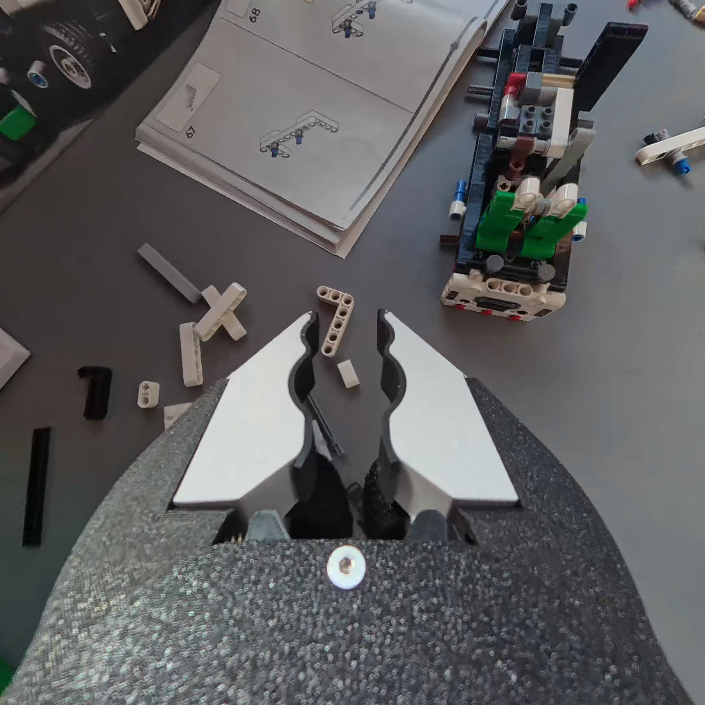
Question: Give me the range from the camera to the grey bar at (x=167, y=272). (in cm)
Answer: 19.7

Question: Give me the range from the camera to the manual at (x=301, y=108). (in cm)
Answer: 21.7

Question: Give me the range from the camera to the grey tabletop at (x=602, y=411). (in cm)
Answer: 17.7

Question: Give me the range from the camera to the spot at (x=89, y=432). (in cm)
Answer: 18.9

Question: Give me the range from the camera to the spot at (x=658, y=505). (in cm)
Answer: 16.7

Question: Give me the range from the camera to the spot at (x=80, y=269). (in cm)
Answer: 20.9

